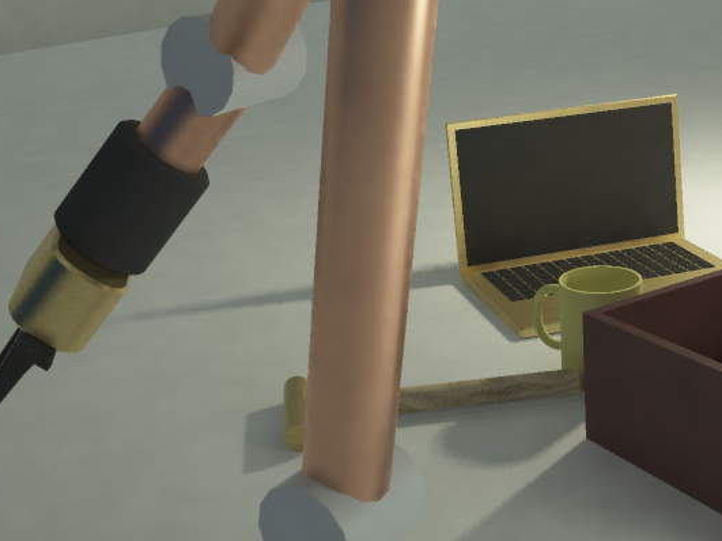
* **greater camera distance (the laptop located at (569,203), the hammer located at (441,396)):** The laptop.
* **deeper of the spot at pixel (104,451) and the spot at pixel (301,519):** The spot at pixel (104,451).
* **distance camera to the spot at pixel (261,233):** 6 feet.
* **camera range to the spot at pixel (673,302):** 3 feet.
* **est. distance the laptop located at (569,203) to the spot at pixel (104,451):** 2 feet.
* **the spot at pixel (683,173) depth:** 6 feet.
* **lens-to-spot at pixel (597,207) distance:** 5 feet.
